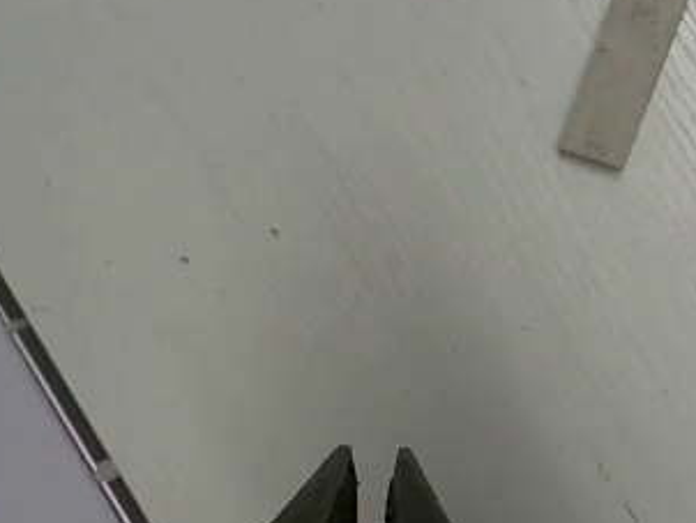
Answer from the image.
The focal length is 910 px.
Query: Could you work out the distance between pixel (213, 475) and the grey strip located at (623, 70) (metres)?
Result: ~0.194 metres
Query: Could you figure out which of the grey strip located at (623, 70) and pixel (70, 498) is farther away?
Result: Looks like pixel (70, 498).
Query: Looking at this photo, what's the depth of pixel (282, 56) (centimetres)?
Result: Maybe 30.9 centimetres.
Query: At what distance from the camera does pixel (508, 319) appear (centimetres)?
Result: 28.9 centimetres.
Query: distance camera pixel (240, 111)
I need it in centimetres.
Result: I'd say 31.5 centimetres.
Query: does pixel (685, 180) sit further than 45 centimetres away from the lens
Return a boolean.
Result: False
